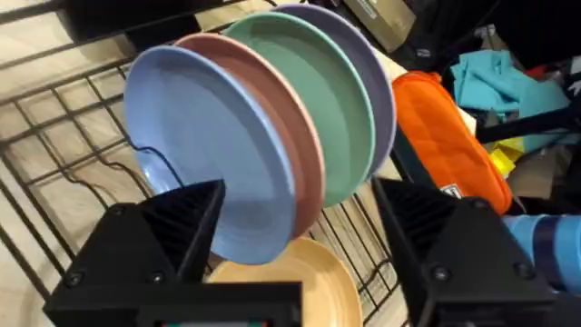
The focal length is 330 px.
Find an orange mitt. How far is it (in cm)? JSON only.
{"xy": [454, 136], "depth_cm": 41.1}
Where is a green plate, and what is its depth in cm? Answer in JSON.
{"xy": [317, 91], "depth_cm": 26.9}
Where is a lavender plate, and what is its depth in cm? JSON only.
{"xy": [369, 74], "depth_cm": 25.1}
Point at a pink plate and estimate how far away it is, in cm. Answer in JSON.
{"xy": [271, 100], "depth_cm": 23.4}
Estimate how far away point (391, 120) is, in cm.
25.3
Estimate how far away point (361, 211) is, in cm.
42.8
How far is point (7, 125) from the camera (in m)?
0.268
